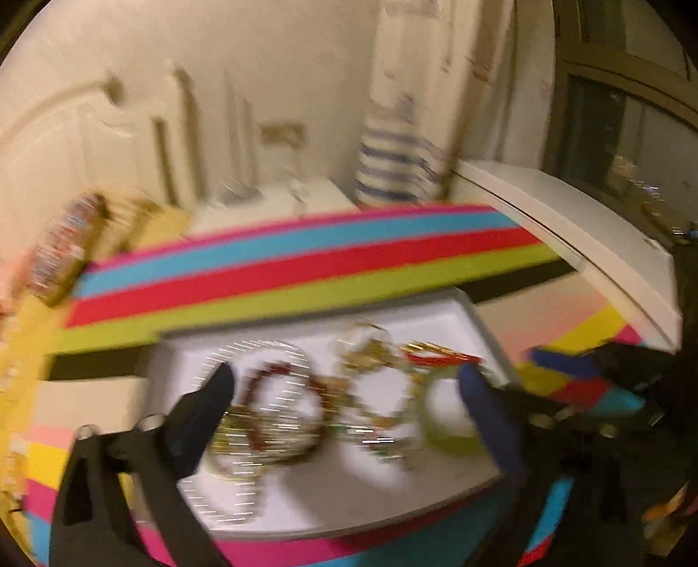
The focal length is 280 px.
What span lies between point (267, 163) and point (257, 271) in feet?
2.63

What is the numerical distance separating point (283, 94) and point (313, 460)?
106.4cm

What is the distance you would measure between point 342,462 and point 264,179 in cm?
104.1

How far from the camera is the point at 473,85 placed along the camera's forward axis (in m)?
0.46

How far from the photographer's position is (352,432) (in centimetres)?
17.3

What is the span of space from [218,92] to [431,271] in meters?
0.96

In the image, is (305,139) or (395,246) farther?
(305,139)

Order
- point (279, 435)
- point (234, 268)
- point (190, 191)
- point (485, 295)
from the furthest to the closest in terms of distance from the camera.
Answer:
point (190, 191) > point (234, 268) > point (485, 295) > point (279, 435)

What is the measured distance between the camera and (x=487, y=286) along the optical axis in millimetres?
311

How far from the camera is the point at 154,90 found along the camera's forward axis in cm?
60.9

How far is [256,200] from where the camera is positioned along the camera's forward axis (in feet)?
2.87

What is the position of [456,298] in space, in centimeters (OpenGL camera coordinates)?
(10.7, -1.4, -26.0)

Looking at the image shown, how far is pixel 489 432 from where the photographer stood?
0.08 meters

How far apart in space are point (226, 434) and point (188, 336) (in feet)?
0.32

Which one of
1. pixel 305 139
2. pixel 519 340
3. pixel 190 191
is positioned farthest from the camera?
pixel 305 139

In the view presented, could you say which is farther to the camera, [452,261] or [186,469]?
[452,261]

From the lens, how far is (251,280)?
0.31 meters

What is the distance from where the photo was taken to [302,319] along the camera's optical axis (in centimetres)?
22.9

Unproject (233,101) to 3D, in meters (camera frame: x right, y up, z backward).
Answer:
(-0.411, 0.656, -0.768)

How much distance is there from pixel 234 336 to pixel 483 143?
2.464ft

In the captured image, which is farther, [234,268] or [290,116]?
[290,116]

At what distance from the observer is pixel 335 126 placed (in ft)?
3.12

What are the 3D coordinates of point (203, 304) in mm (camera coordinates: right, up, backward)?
(-160, -23, -273)
